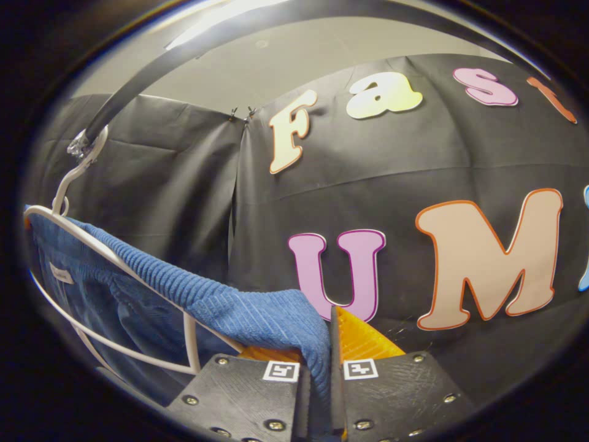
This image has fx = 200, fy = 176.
Using depth, how far is the spot at [350, 302] from the spot at [470, 170]?
Approx. 0.432 m

Using depth, how far is the spot at [164, 197] from the spot at [378, 171]?
Approx. 0.712 m

Using depth, how far is the spot at [302, 362] from the spot at [251, 250]?
Approx. 0.656 m

is the camera less than 0.3 m away from the spot at [350, 302]
No

Would the spot at [470, 170] be farther from the viewpoint than the spot at [435, 137]?
No

Can you tell me whether the spot at [164, 197] or the spot at [378, 171] is closer to the camera?
The spot at [378, 171]

